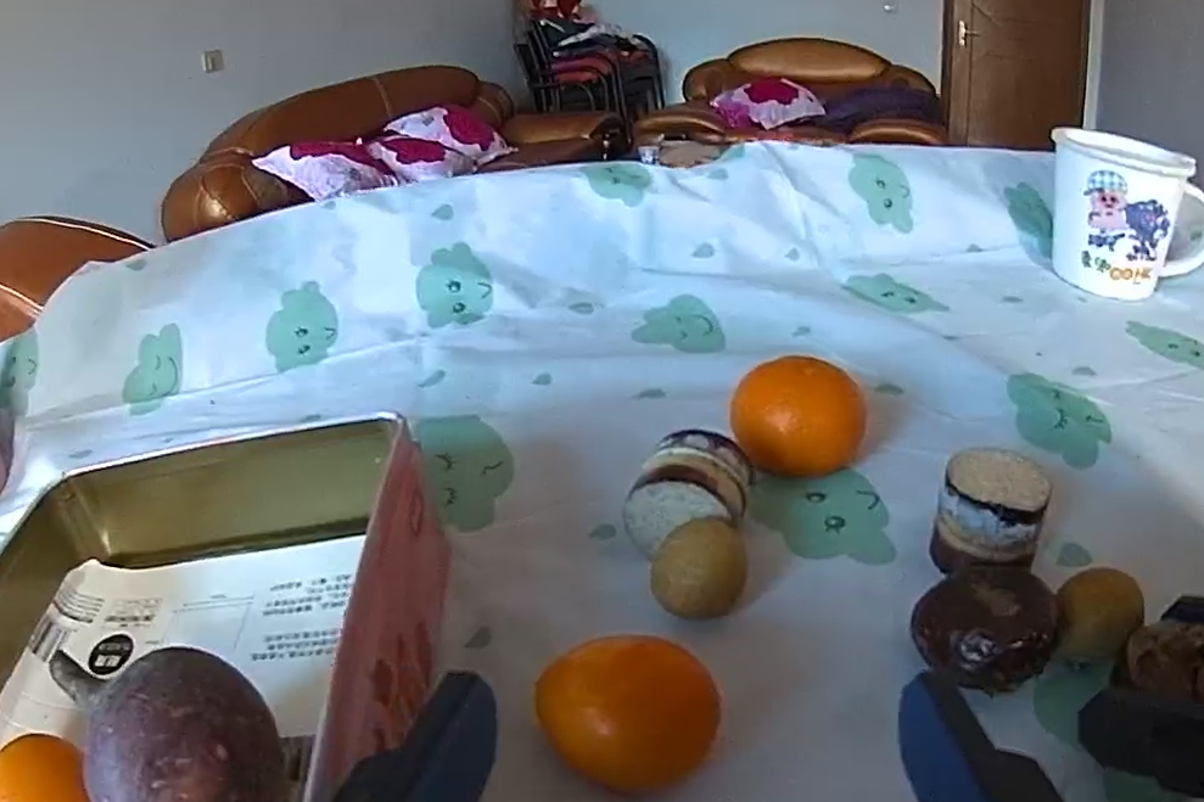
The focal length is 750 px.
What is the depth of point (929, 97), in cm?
328.4
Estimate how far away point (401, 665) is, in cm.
16.0
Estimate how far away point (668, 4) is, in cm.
374.9
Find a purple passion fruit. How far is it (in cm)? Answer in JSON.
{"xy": [184, 757], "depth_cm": 11.4}
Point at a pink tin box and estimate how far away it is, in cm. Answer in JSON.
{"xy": [388, 624], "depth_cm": 15.7}
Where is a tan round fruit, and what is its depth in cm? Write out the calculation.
Pixel: (701, 567)
Edge pixels: (698, 520), (698, 620)
Span in the image = 620 − 520 = 100 px
Actual span ≈ 2.6 cm
Depth = focal length × actual span / span in the image = 750 × 2.6 / 100 = 19.5 cm
